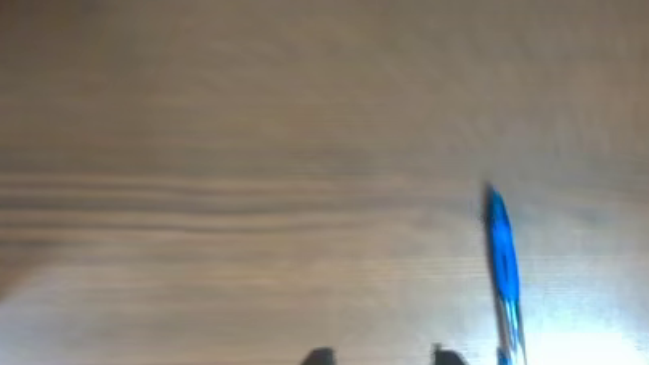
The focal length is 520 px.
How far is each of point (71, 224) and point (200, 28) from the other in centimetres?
11.8

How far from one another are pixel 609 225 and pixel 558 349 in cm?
7.4

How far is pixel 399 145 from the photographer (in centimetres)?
26.7

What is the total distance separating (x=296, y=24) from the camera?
0.26 metres

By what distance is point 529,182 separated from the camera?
10.49 inches

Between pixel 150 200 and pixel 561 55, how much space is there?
224mm

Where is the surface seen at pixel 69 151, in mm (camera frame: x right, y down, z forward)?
(-125, -15, 275)

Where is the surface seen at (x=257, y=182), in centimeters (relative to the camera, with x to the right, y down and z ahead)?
(-3.3, 0.0, 27.2)

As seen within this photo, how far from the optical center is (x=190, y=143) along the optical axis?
27.2 cm

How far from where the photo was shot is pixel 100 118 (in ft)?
0.89

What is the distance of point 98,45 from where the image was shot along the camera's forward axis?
269mm

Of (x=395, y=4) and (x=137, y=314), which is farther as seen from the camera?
(x=137, y=314)

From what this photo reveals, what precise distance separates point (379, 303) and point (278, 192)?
0.260ft

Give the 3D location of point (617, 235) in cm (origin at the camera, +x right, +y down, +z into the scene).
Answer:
(16.0, 2.9, 26.7)

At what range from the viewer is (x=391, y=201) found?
271 millimetres

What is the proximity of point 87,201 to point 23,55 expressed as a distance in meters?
0.08

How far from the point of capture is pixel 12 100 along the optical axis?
274mm

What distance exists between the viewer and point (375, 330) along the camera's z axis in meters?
0.28

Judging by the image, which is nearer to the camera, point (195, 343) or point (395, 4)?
point (395, 4)

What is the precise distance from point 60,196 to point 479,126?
216 millimetres
